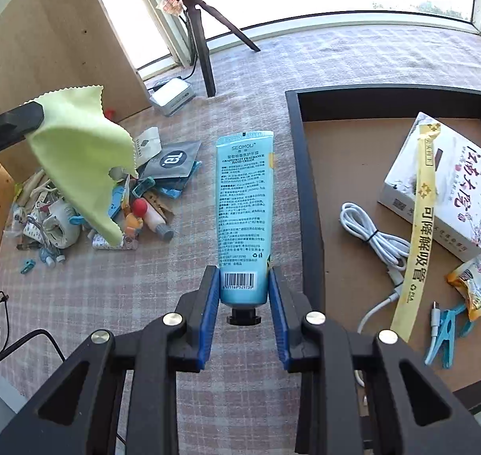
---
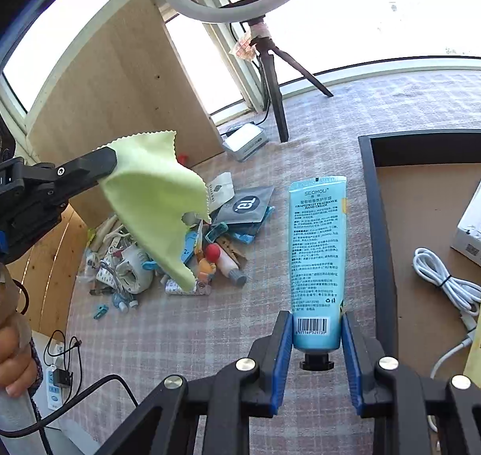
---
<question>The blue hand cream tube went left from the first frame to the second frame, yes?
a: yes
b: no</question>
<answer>b</answer>
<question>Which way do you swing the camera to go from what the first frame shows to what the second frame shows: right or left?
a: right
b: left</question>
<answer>b</answer>
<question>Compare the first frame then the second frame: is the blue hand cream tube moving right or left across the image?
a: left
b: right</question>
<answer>b</answer>
